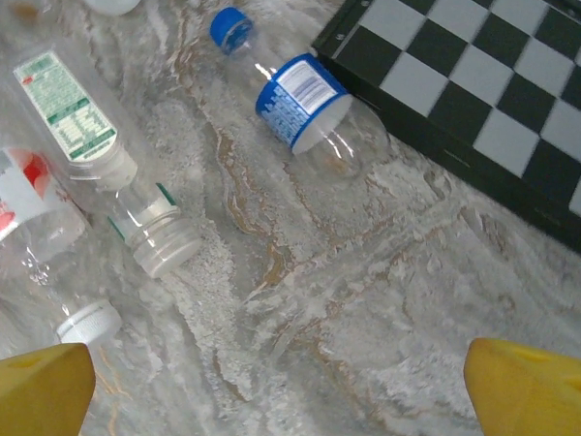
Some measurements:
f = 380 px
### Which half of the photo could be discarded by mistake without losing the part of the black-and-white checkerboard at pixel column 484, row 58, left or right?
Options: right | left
left

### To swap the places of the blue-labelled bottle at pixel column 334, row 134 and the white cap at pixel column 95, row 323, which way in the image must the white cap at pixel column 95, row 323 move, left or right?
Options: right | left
right

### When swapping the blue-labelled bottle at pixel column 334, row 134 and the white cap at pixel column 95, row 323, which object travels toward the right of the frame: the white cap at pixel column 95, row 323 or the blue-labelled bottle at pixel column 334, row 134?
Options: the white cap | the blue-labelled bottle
the white cap

